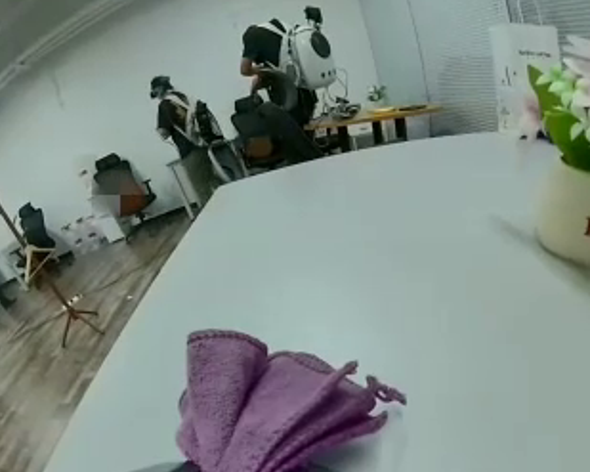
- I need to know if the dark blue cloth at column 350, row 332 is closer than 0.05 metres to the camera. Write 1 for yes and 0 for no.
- no dark blue cloth in view
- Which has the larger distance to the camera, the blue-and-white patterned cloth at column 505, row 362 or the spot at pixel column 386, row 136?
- not in this picture
